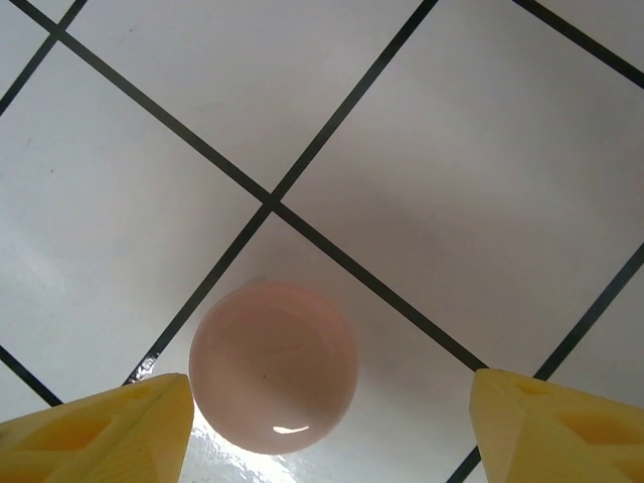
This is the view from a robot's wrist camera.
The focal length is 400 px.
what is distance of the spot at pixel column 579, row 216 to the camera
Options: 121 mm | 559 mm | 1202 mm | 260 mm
121 mm
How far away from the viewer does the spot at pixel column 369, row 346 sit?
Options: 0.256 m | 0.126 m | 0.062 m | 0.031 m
0.126 m
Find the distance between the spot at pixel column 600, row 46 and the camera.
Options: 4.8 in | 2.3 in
4.8 in
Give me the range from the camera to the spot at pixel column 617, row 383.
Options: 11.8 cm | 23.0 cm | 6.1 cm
11.8 cm
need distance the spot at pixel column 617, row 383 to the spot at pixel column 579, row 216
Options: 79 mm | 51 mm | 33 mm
51 mm
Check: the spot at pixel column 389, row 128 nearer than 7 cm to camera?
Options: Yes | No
No
